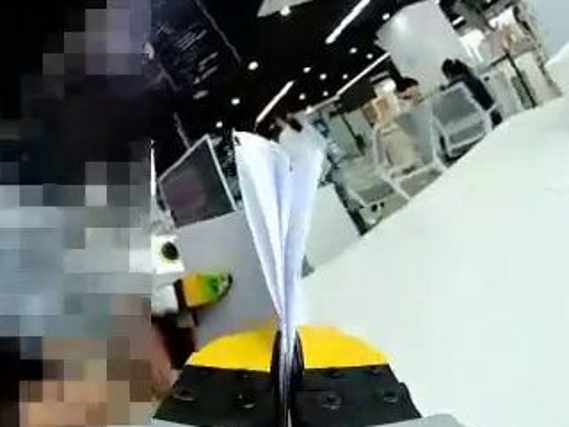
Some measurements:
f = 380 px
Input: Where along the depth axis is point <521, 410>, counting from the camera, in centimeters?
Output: The depth of point <521, 410> is 19.1 cm.
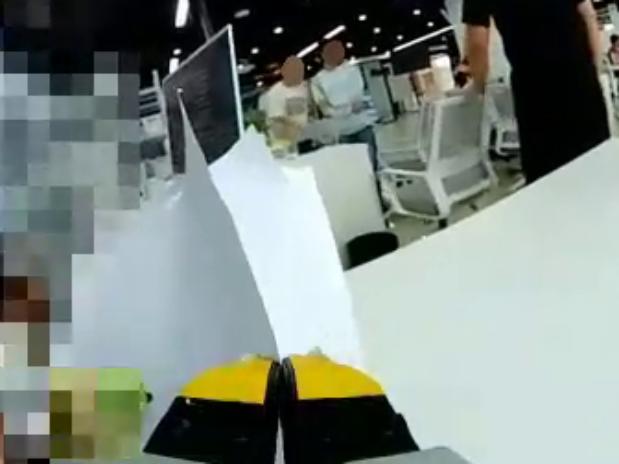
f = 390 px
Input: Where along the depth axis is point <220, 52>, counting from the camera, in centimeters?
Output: The depth of point <220, 52> is 55.5 cm.
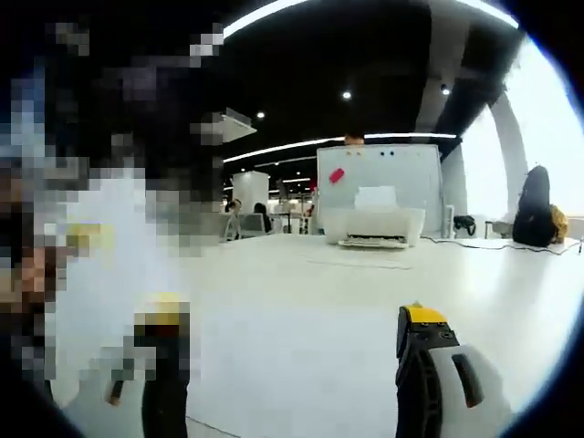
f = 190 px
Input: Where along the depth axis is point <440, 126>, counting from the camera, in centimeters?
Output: The depth of point <440, 126> is 277.8 cm.
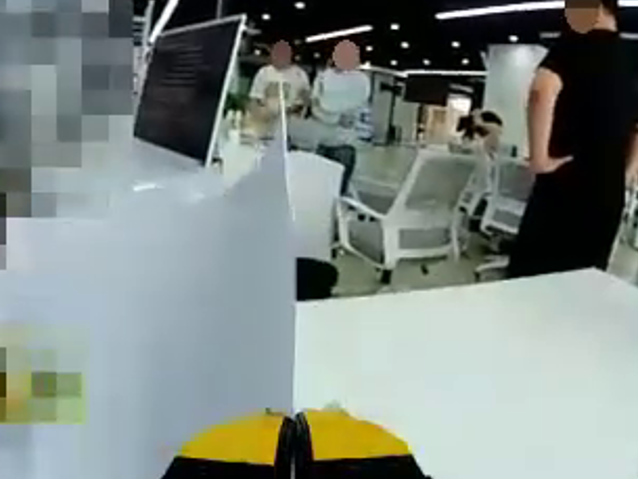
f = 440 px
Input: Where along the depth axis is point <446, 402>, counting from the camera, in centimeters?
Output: The depth of point <446, 402> is 43.3 cm.
